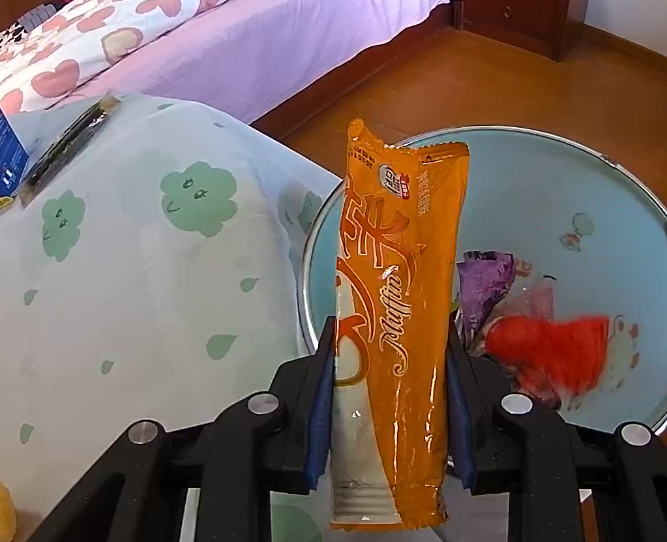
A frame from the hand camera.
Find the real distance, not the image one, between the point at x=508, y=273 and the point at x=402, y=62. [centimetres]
Approximately 142.7 centimetres.
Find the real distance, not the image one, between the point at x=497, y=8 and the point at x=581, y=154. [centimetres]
Approximately 165.3 centimetres.
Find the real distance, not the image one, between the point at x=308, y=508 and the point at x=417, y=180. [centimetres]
Approximately 12.5 centimetres.
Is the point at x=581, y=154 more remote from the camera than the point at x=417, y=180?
Yes.
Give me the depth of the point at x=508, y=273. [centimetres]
Approximately 30.3 centimetres.
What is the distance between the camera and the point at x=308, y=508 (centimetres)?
Approximately 13.1 centimetres.
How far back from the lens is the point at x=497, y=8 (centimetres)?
Approximately 137.1 centimetres.
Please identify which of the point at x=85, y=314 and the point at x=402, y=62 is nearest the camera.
The point at x=85, y=314.
